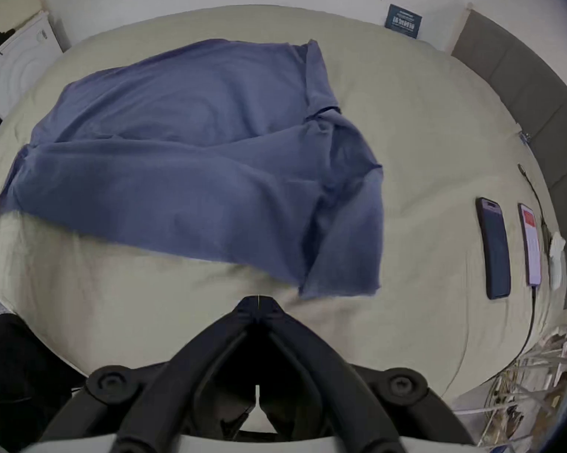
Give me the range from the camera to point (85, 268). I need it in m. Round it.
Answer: 0.15 m
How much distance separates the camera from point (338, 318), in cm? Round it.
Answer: 17 cm
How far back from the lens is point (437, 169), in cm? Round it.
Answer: 24 cm
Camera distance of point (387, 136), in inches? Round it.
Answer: 10 in
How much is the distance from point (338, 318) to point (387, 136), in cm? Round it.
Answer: 23 cm
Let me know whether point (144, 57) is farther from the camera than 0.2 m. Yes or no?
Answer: Yes
